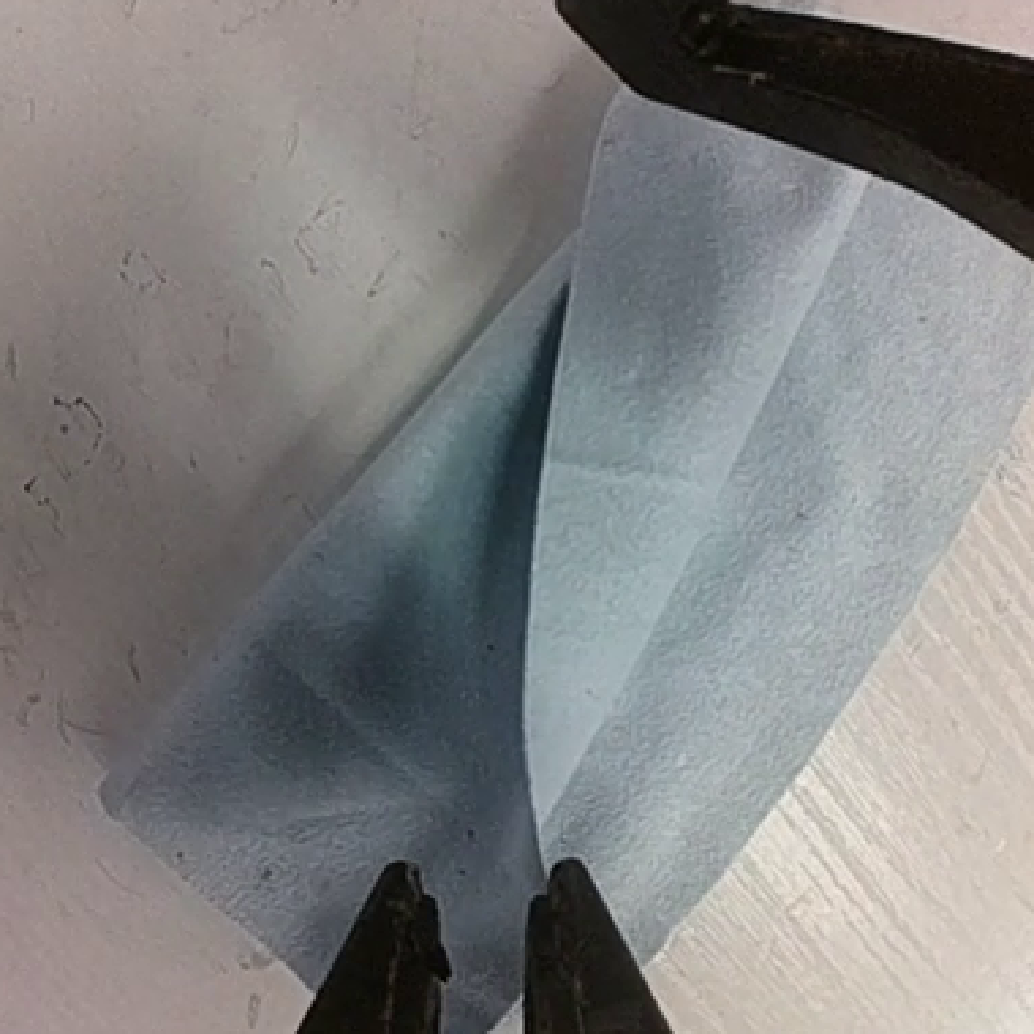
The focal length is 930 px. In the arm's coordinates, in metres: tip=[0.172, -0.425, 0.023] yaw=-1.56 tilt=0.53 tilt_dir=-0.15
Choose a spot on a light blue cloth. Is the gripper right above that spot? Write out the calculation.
Light blue cloth: at (583, 619)
Spot straight below the gripper: (477, 857)
Gap right in the image ≈ 0.013 m
Gap up in the image ≈ 0.031 m
Image right, in the arm's axes = (cos(yaw), sin(yaw)) = (cos(-1.56), sin(-1.56)) = (0.011, -1.000)
Image up, in the arm's axes = (-sin(yaw), cos(yaw)) = (1.000, 0.011)
Move = gap right * image right + gap up * image up = 0.013 * (0.011, -1.000) + 0.031 * (1.000, 0.011) = (0.031, -0.013) m
Goal = tip + move = (0.172, -0.425) + (0.031, -0.013) = (0.203, -0.438) m
Length of the move = sqrt(0.031^2 + (-0.013)^2) = 0.034 m
Lined up (within 0.02 m)? 0.034 >= 0.02, so no
